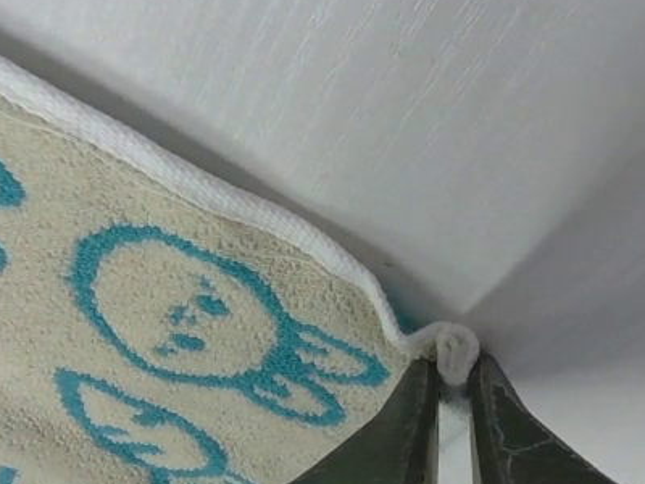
<question>What's the distance to the point at (83, 213) from the camera position?
a. 3.4 inches b. 2.0 inches c. 10.1 inches d. 5.8 inches</question>
<answer>d. 5.8 inches</answer>
<question>The white hem at pixel (452, 346) nearer to the lens than the point at (473, 41)?
a. No b. Yes</question>
<answer>a. No</answer>
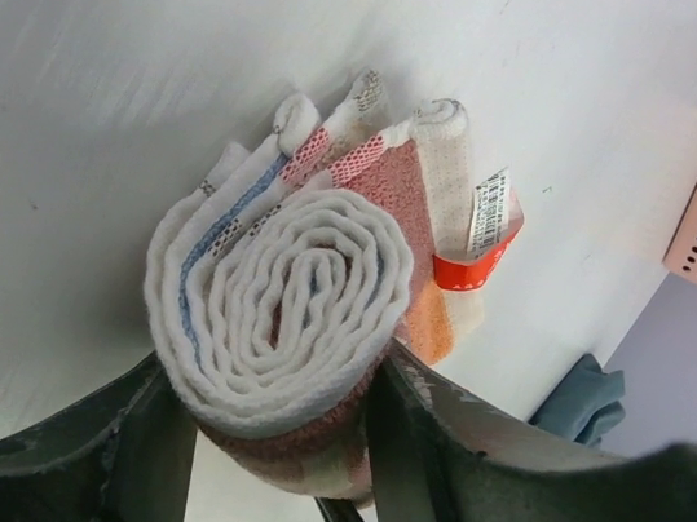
<question>What's the distance to the peach-orange printed towel at pixel (285, 291) from the camera position?
a. 1.7 inches b. 2.8 inches c. 4.5 inches d. 7.4 inches</question>
<answer>c. 4.5 inches</answer>
<question>The point at (348, 291) nearer to the lens than the point at (589, 1)?
a. Yes b. No</question>
<answer>a. Yes</answer>
